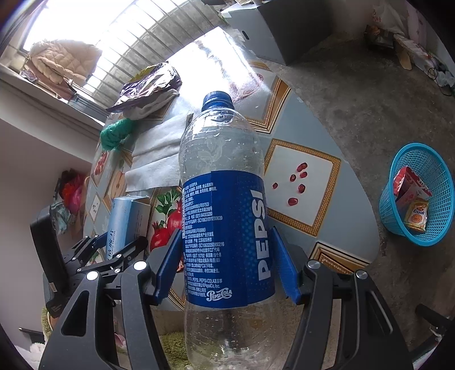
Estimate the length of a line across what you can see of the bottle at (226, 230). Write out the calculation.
Physical size ≈ 5.1 cm
Edges: (183, 232), (266, 229)
Size in the image = √((266 - 183)² + (232 - 229)²) = 83 px
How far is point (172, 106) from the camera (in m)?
0.284
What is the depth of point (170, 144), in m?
0.246
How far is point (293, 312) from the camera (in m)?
0.105
